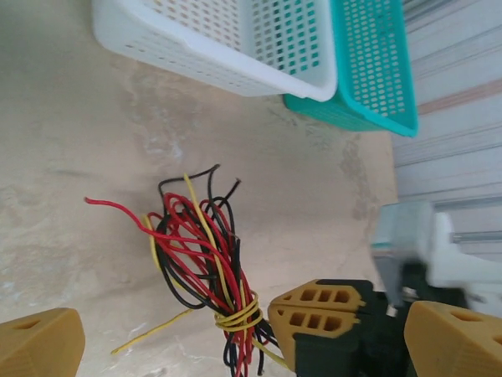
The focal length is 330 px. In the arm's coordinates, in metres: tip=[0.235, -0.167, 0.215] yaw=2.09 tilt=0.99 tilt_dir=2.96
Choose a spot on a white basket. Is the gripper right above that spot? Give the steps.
White basket: pixel (251, 48)
Where the gripper would land: (44, 292)
Error right in the image ≈ 0.188 m
Error up in the image ≈ 0.295 m
Image right, in the arm's axes = (cos(yaw), sin(yaw)) = (cos(2.09), sin(2.09)) = (-0.496, 0.868)
Image up, in the arm's axes = (-sin(yaw), cos(yaw)) = (-0.868, -0.496)
Move = error right × image right + error up × image up = 0.188 × (-0.496, 0.868) + 0.295 × (-0.868, -0.496) = (-0.349, 0.017) m
Target = tip + move = (0.235, -0.167) + (-0.349, 0.017) = (-0.114, -0.150) m
Distance to move = √((-0.349)² + 0.017²) = 0.349 m
Lined up (within 0.02 m)? 0.349 ≥ 0.02, so no
